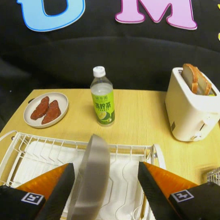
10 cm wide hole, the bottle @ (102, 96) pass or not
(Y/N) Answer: Y.
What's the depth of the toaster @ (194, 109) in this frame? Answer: 25.7 cm.
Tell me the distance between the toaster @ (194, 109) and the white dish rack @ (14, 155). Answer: 55.2 cm.
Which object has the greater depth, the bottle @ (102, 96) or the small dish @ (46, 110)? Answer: The small dish.
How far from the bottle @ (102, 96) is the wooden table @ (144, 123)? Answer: 18.6 cm.
